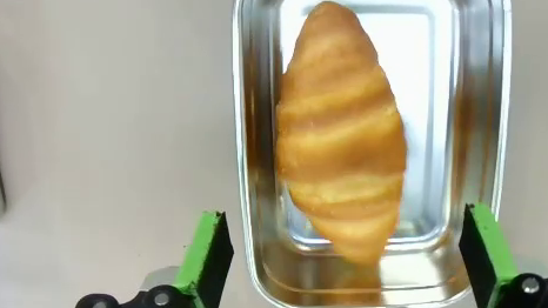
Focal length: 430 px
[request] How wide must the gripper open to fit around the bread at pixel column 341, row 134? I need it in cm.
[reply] 6.4 centimeters
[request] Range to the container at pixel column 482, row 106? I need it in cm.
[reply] 21.1 centimeters
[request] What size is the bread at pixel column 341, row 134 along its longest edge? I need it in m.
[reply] 0.131 meters
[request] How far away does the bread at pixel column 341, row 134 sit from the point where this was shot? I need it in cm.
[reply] 19.8 centimeters
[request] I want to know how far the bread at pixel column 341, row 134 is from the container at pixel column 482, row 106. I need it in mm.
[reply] 77 millimeters
